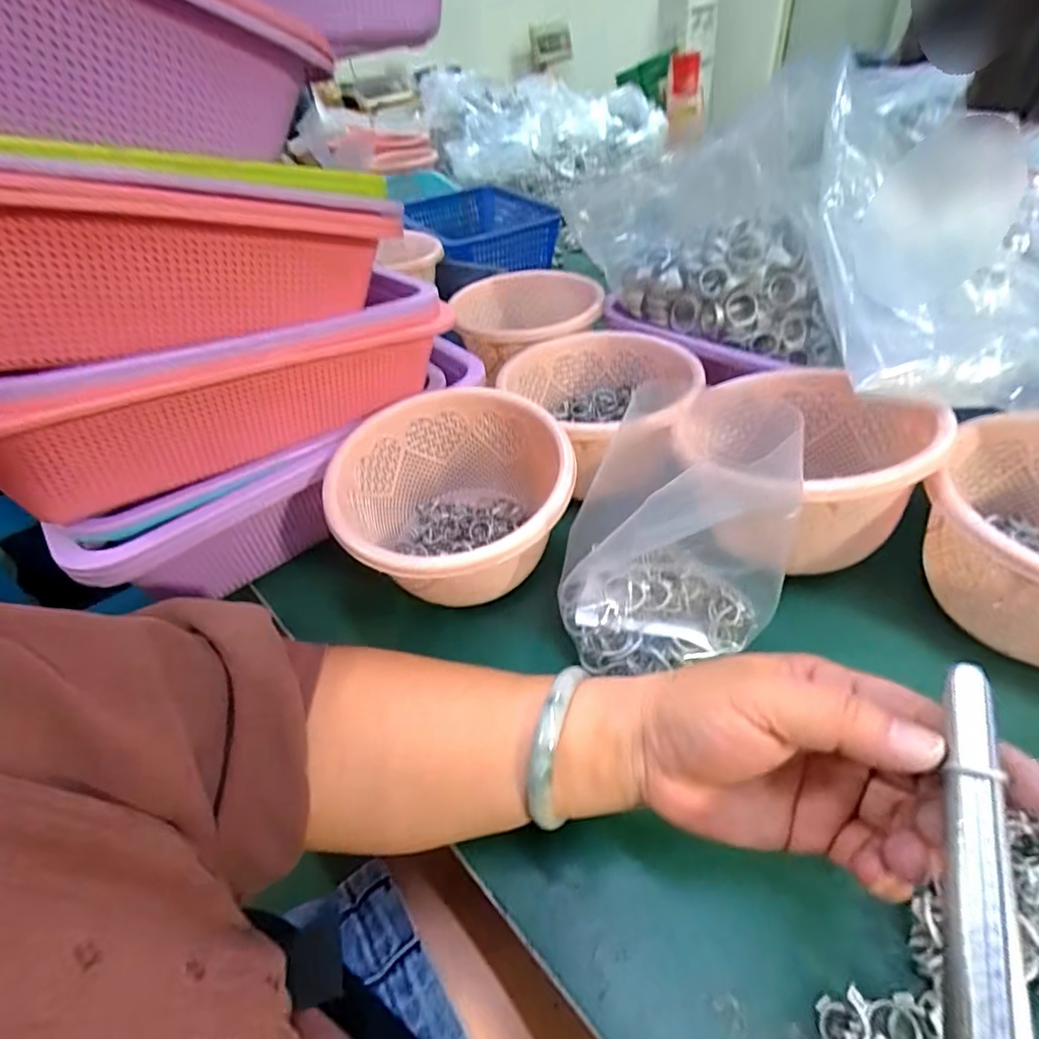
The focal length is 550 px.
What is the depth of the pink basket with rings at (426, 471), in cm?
36.2
